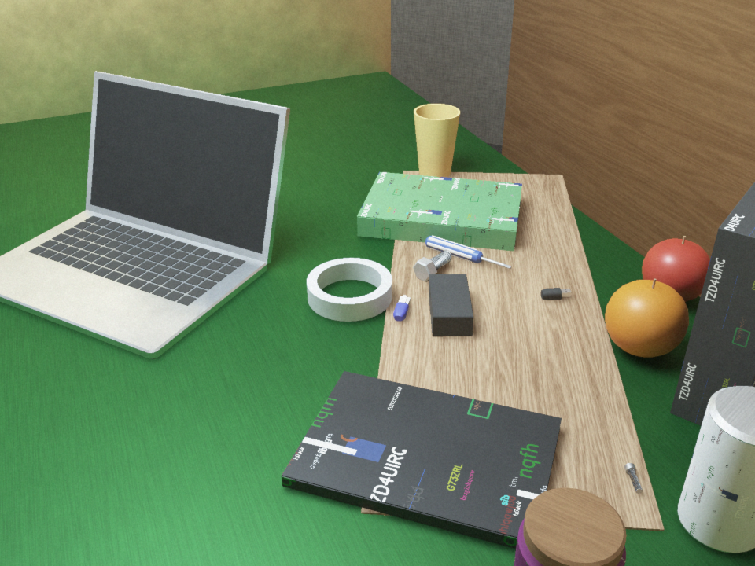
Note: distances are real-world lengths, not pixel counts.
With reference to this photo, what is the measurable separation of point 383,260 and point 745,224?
0.46 metres

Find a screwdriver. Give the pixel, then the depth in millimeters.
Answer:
(458, 251), 977 millimeters

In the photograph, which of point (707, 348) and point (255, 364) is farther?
point (255, 364)

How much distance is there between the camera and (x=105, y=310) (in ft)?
2.88

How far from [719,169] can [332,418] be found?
868 mm

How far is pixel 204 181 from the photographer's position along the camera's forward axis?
38.84 inches

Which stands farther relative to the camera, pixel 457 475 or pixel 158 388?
pixel 158 388

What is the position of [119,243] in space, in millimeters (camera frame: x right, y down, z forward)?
(-337, -52, 1006)

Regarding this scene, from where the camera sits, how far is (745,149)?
3.948 feet

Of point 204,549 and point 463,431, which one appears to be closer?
point 204,549

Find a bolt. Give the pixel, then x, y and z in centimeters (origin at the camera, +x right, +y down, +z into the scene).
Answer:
[633,476], at (22.1, 16.7, 66.3)

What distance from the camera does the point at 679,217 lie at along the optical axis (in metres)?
1.37

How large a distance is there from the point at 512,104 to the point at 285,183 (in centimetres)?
81.9

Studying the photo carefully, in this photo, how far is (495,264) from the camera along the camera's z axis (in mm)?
973

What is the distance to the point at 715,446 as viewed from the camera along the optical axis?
568 mm

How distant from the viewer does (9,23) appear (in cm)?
133.0

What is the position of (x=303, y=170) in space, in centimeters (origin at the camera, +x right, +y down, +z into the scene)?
(-11.8, -17.9, 122.4)

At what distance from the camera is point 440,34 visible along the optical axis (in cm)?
332.5

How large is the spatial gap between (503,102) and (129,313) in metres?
2.74
